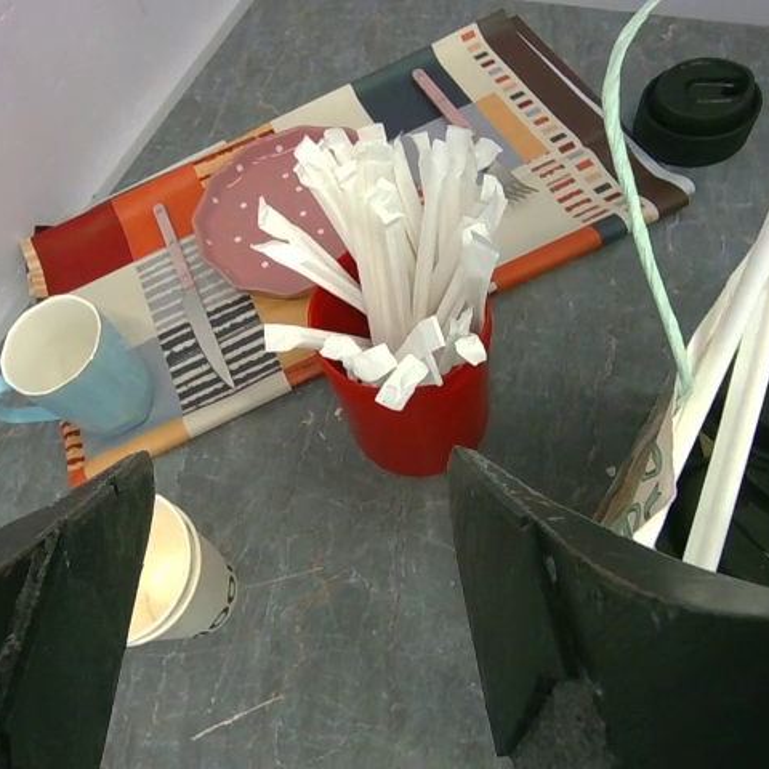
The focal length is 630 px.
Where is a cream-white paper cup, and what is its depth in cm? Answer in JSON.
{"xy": [186, 596], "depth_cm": 35.1}
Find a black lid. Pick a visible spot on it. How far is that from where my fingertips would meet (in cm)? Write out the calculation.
Where the fingertips would meet: at (299, 465), depth ≈ 14.9 cm
Black lid: at (699, 111), depth ≈ 49.8 cm
Ahead = object depth - fingertip depth = 49.8 - 14.9 = 34.9 cm
Right of the fingertips ≈ 31.7 cm
Down from the fingertips ≈ -24.0 cm
Total distance = sqrt(ahead^2 + right^2 + down^2) = sqrt(34.9^2 + 31.7^2 + (-24.0)^2) = 52.9 cm
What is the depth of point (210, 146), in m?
0.67
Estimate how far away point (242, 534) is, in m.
0.48
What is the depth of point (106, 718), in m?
0.12
